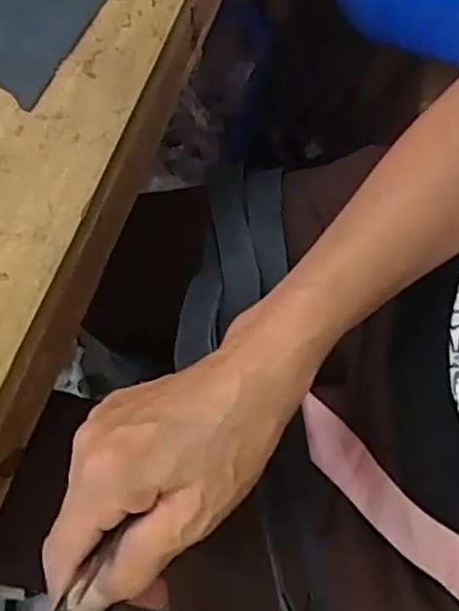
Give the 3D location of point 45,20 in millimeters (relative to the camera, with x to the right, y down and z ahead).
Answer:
(-115, -177, 392)

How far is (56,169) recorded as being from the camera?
1.182 feet

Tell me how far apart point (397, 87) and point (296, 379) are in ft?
2.434

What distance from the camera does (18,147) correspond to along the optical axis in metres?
0.364

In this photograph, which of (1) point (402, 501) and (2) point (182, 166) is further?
(2) point (182, 166)

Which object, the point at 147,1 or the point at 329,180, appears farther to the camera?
the point at 329,180

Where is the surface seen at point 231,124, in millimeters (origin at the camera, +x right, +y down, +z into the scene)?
(3, -283, 996)

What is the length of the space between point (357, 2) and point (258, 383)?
41.9 centimetres

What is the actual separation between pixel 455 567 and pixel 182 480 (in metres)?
0.161

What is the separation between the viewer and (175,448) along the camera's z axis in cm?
26.1

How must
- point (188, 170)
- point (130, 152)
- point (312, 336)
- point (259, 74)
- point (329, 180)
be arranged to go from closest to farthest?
point (312, 336)
point (130, 152)
point (329, 180)
point (188, 170)
point (259, 74)

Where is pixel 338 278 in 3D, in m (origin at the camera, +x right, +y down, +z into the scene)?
(0.050, -0.013, 0.296)

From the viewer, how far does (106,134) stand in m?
0.367

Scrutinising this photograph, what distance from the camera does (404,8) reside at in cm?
52.2

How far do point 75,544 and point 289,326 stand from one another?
0.122 metres

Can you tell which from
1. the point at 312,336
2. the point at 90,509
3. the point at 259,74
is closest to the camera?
the point at 90,509

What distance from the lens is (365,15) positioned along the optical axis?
570mm

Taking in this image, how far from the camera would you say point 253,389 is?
10.83 inches

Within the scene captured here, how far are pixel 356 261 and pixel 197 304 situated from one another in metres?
0.142

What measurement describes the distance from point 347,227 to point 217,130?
0.718 m

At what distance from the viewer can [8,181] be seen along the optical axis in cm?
35.6

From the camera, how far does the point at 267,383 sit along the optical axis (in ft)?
0.908
